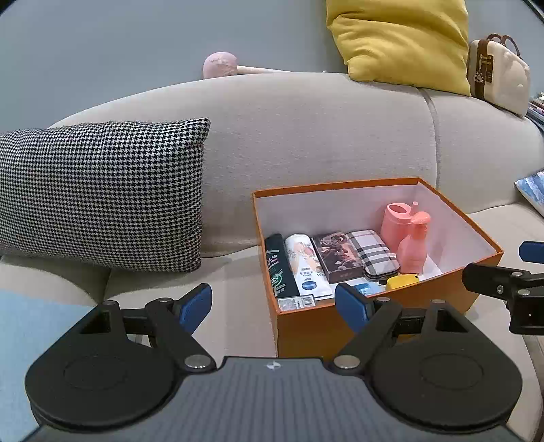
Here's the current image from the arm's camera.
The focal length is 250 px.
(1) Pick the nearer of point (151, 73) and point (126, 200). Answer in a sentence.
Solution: Between point (151, 73) and point (126, 200), the one more in the foreground is point (126, 200).
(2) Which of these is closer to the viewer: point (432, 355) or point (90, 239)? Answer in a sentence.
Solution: Between point (432, 355) and point (90, 239), the lens is nearest to point (432, 355).
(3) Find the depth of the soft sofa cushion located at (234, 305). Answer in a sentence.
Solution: The camera sees the soft sofa cushion located at (234, 305) at a depth of 34 centimeters.
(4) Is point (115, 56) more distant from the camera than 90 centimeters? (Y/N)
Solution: N
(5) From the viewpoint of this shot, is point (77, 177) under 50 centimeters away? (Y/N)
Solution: Y
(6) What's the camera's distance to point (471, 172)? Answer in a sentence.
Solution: Along the camera's viewing axis, point (471, 172) is 49 centimeters out.
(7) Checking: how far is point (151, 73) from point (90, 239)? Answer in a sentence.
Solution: The straight-line distance between point (151, 73) and point (90, 239) is 40 centimeters.
